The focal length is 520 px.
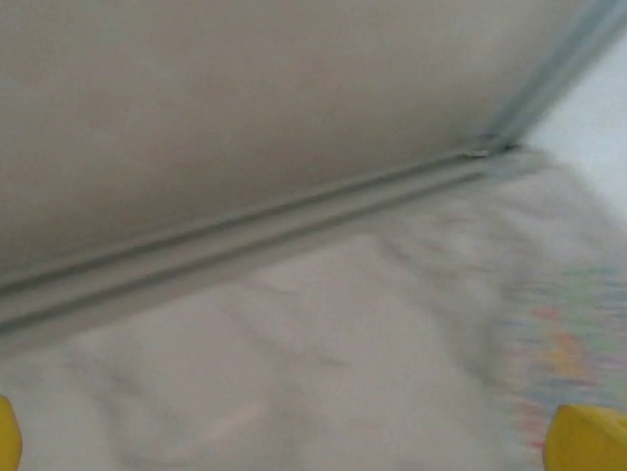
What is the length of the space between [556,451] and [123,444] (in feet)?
0.705

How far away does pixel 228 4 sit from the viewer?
0.252 meters

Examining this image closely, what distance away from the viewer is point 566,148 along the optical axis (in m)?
0.522

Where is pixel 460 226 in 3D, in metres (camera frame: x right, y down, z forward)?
(0.116, -0.007, 0.424)

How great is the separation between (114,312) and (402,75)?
26.6cm

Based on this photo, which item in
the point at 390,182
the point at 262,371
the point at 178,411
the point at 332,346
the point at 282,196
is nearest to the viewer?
the point at 178,411

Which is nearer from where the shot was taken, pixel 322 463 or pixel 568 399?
pixel 322 463

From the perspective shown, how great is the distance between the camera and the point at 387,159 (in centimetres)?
49.1

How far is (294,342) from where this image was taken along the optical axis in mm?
312

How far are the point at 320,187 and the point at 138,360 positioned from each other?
212mm

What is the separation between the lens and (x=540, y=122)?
1.759 ft

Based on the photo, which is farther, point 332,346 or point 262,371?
point 332,346

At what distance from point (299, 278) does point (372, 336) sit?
0.060 m

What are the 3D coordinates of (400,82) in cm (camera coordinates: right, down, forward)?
(6.5, -11.5, 40.5)

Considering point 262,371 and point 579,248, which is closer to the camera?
point 262,371

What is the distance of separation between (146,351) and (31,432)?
68 millimetres

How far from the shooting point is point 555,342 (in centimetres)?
37.4

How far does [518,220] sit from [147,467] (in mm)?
352

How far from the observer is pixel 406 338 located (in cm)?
34.3

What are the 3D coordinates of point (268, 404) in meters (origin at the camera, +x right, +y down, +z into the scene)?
(-0.025, 0.094, 0.284)

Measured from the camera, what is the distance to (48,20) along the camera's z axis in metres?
0.206

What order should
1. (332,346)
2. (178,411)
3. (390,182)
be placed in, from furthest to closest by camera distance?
(390,182) > (332,346) > (178,411)

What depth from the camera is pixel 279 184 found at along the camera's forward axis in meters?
0.418
